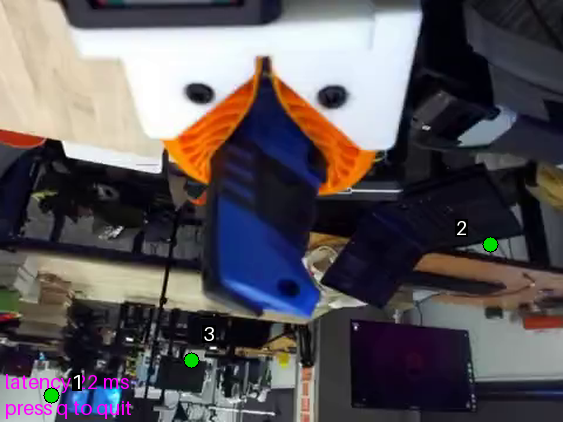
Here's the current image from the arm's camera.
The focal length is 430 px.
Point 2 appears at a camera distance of 2.21 meters.
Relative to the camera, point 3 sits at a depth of 4.13 meters.
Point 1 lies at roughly 5.06 meters from the camera.
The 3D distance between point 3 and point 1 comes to 2.23 meters.
